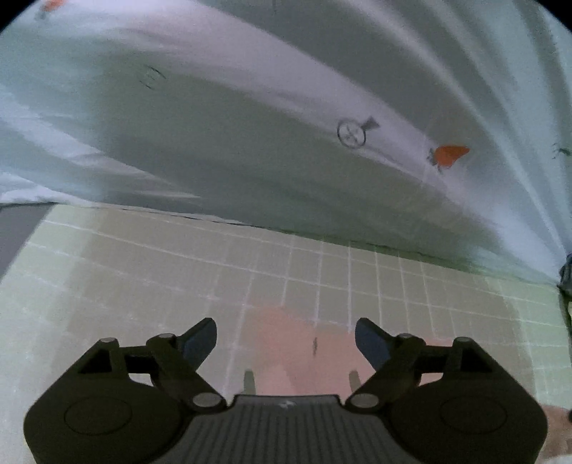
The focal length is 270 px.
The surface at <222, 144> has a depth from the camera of 10.3 inches.
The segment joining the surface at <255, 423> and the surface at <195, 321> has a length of 8.6 inches.
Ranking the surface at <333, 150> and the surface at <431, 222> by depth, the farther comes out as the surface at <431, 222>.
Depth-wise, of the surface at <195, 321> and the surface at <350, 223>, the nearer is the surface at <195, 321>.
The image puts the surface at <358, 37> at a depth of 7.0 inches.
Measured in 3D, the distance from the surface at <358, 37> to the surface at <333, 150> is 4.9 inches.
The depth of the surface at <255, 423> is 2.0 inches.
